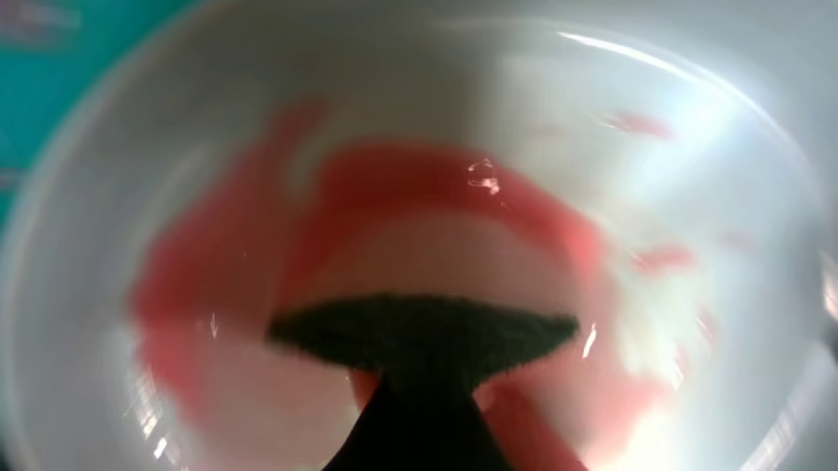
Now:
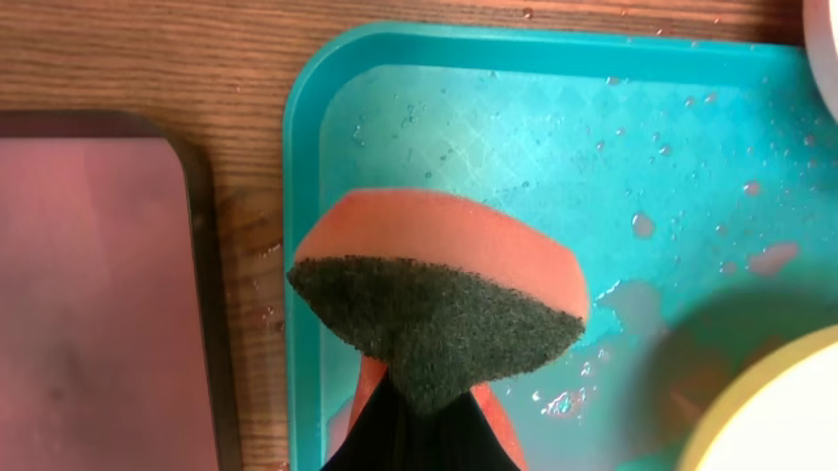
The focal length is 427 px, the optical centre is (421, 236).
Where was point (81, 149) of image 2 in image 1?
out of view
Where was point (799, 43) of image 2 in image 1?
out of view
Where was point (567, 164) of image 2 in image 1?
out of view
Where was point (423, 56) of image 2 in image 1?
out of view
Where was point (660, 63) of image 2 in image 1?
out of view
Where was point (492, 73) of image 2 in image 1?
out of view
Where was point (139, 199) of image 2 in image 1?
out of view
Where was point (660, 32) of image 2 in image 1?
out of view
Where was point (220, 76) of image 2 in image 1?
out of view
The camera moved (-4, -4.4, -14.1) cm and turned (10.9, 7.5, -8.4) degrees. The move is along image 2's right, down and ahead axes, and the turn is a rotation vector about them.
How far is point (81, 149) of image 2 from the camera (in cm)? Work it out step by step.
Match in image 1: out of view, so can't triangulate
Depth by eye ≈ 19.3 cm
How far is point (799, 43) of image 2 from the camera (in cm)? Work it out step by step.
Match in image 1: out of view, so can't triangulate
Depth by eye ≈ 21.1 cm
